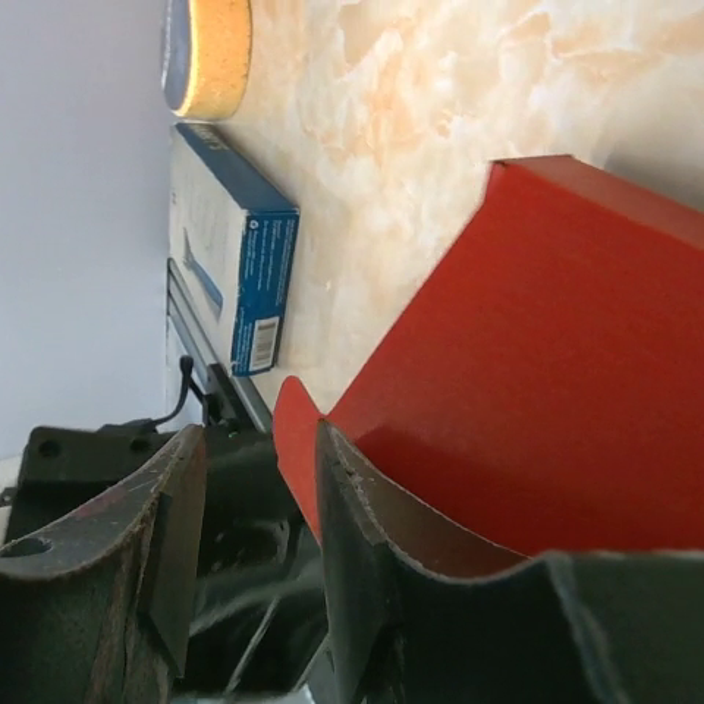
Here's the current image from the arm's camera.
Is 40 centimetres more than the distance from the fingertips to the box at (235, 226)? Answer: yep
